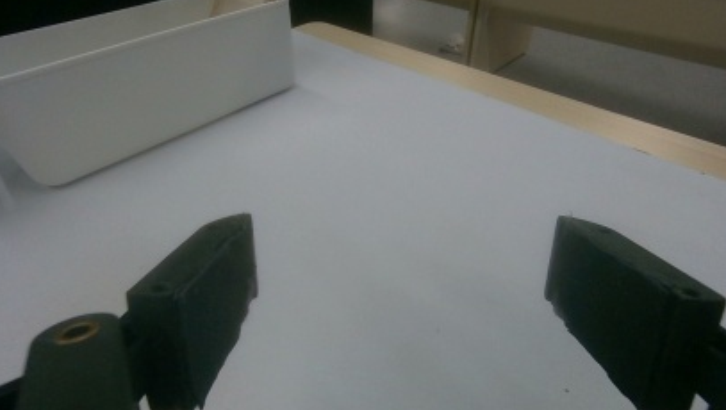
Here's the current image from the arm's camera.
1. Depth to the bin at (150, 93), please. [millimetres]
332 millimetres
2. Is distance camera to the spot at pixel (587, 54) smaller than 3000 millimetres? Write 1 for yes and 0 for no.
1
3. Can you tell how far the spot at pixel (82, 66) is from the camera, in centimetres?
29.0 centimetres
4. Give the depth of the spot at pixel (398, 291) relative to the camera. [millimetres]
238 millimetres
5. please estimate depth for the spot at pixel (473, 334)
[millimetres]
215 millimetres
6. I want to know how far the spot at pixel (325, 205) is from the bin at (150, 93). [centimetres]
18.3 centimetres
